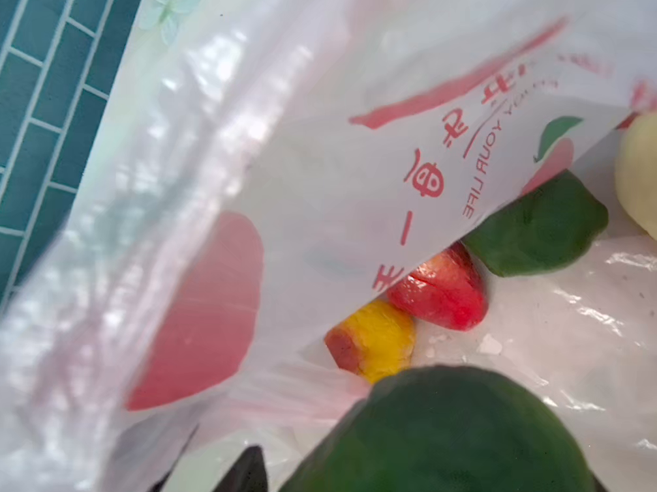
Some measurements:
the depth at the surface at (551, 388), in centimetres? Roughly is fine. 26
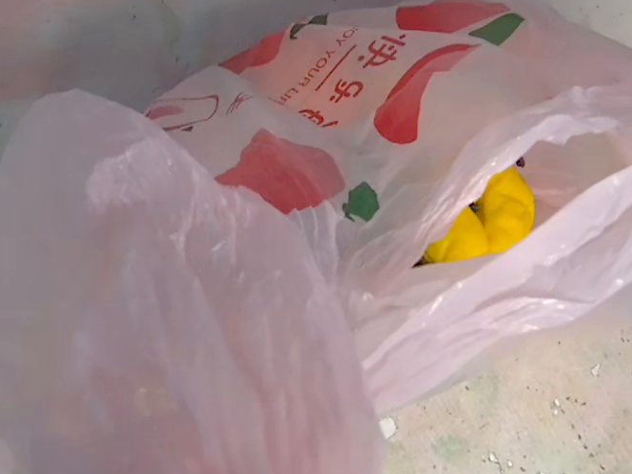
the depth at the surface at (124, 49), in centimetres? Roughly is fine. 38
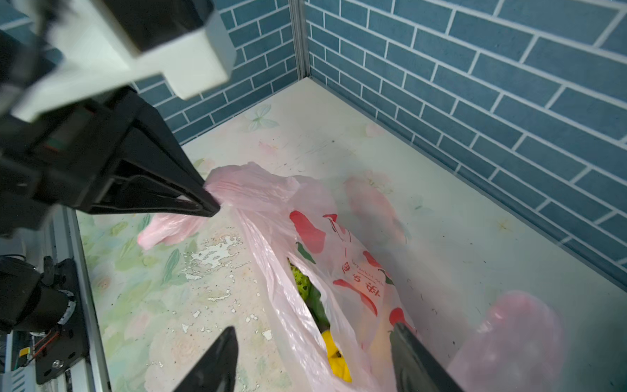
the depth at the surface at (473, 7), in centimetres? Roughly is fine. 36
